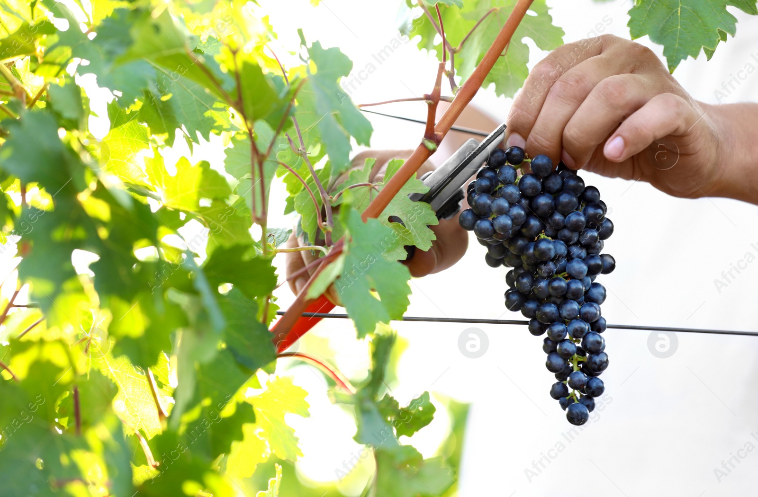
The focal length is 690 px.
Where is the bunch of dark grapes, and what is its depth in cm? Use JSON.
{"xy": [549, 263], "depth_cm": 40.6}
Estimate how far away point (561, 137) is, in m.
0.43
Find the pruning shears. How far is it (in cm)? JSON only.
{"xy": [437, 200], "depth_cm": 41.4}
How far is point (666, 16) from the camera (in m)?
0.43
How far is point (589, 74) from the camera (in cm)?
44.6
